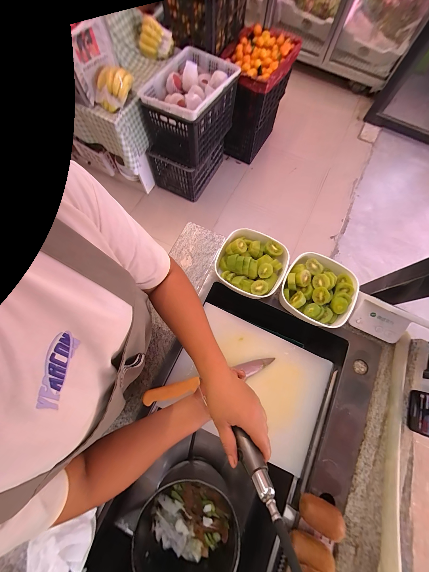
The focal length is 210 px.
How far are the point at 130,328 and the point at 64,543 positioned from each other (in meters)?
0.428

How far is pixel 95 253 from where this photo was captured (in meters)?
0.219

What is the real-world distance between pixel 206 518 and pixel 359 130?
96.21 inches

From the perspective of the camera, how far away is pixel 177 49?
3.877ft

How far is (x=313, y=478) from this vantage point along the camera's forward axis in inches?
17.24

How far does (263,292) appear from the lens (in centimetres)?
48.6

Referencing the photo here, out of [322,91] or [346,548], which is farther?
[322,91]

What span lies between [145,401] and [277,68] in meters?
1.771

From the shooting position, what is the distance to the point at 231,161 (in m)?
1.662

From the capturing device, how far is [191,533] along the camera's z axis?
1.760 feet

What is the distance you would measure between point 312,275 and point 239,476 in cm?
63.7

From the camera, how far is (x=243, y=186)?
1.629 m

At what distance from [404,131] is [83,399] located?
7.901 feet

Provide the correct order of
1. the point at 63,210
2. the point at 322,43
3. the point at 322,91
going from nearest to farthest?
the point at 63,210 → the point at 322,43 → the point at 322,91

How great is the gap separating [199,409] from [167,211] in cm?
151.8

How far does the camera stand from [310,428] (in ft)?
1.562

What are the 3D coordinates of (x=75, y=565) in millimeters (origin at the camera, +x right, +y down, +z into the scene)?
(-246, 494, 370)

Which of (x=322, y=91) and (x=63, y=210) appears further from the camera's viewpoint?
(x=322, y=91)

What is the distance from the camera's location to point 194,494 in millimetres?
541

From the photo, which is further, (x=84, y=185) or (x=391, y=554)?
(x=391, y=554)

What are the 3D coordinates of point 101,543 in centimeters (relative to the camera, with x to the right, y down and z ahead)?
(-27.7, 63.1, 51.4)

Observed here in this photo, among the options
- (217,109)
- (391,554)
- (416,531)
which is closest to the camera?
(391,554)

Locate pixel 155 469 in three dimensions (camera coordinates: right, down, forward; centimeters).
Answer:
(-17.4, 53.6, 61.4)
